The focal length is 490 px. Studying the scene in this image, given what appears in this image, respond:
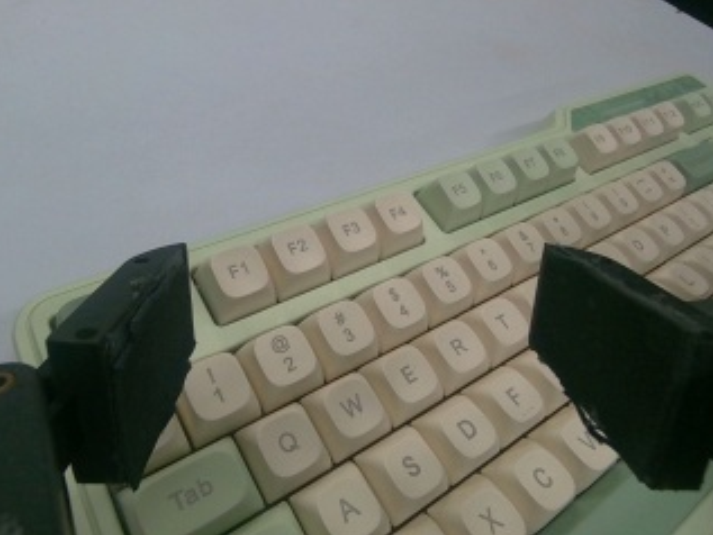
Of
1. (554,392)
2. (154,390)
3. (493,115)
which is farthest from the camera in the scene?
(493,115)

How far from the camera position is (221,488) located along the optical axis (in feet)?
0.34

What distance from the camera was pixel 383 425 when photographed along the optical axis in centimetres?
12.3

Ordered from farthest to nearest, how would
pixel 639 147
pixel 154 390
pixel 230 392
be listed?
1. pixel 639 147
2. pixel 230 392
3. pixel 154 390

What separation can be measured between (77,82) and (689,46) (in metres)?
0.46

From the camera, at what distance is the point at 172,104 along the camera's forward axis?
225 mm

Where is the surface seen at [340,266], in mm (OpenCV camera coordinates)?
(-5, 0, 147)

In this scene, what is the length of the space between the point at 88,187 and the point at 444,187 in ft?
0.45

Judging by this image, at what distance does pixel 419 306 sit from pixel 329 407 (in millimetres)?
41

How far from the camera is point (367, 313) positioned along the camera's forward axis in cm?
13.9

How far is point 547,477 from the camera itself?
12.6 cm

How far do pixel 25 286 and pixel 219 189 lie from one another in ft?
0.27

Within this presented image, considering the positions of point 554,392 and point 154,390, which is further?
point 554,392

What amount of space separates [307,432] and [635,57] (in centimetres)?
40.0

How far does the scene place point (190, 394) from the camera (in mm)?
110

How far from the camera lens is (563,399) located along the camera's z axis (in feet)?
0.47

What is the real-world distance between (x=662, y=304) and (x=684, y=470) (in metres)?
0.02

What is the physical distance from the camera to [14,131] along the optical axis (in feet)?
0.63

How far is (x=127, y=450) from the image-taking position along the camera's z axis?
64 mm

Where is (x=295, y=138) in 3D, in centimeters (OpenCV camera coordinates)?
(-2.9, -6.2, 23.2)

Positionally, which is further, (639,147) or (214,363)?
(639,147)

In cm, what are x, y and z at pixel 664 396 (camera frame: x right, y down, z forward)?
(4.2, 1.8, 7.1)

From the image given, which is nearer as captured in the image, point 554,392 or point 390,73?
point 554,392
